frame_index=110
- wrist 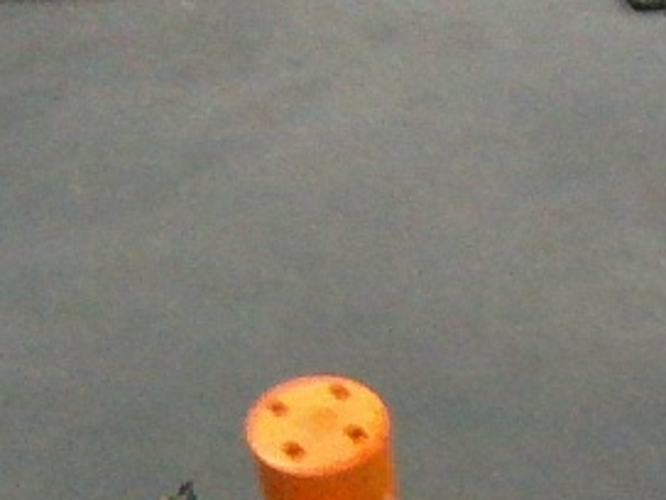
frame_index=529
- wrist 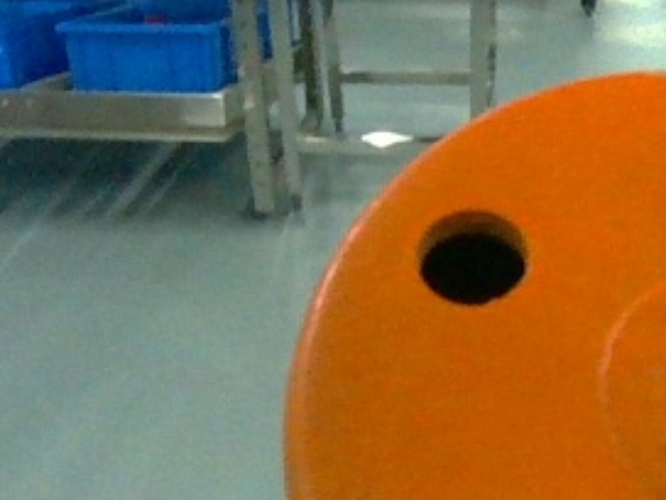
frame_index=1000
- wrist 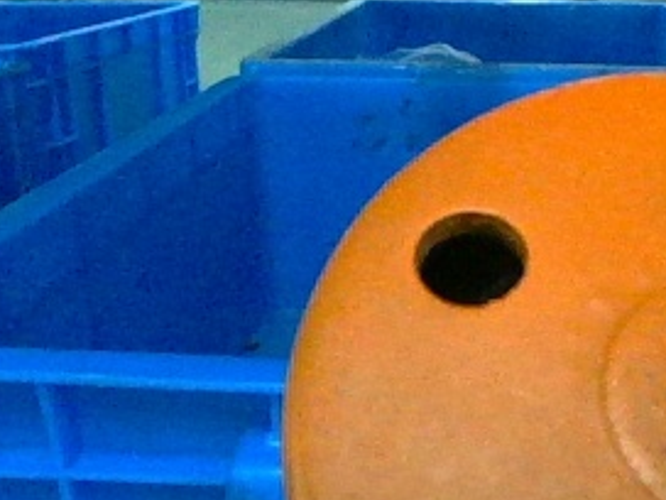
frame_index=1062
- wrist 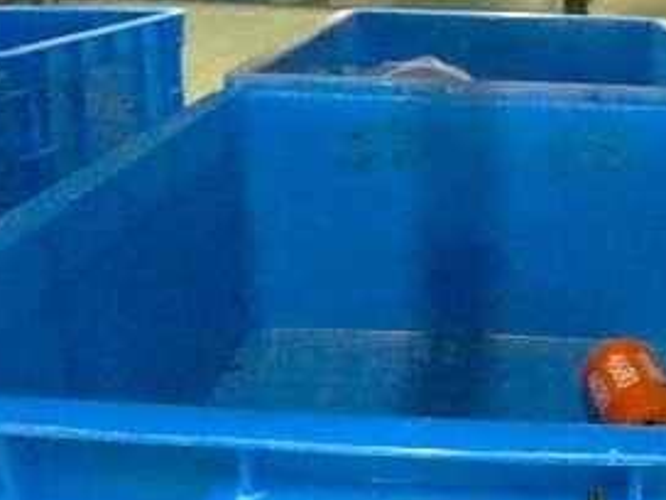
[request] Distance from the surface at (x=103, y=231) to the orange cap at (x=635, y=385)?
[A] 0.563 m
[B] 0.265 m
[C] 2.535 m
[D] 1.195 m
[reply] [B] 0.265 m
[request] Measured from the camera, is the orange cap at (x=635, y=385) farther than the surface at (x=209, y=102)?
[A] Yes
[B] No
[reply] [B] No
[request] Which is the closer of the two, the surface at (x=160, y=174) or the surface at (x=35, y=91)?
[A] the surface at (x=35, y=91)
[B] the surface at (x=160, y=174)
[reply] [B] the surface at (x=160, y=174)
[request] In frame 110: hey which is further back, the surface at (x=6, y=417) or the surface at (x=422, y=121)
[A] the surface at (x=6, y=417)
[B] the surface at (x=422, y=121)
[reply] [B] the surface at (x=422, y=121)
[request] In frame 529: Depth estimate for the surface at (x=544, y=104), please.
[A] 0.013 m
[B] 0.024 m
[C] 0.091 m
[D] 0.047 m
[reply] [C] 0.091 m
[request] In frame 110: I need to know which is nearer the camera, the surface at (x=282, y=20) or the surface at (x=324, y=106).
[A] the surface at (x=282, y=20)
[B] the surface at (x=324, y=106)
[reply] [B] the surface at (x=324, y=106)
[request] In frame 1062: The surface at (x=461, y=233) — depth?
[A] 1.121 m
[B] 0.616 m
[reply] [B] 0.616 m
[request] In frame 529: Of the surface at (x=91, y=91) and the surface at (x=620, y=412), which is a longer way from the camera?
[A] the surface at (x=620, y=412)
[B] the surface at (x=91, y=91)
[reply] [B] the surface at (x=91, y=91)
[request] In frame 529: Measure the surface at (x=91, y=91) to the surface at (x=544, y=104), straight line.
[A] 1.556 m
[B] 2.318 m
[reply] [B] 2.318 m
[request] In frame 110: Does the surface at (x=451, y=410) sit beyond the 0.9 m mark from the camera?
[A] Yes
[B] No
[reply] [B] No
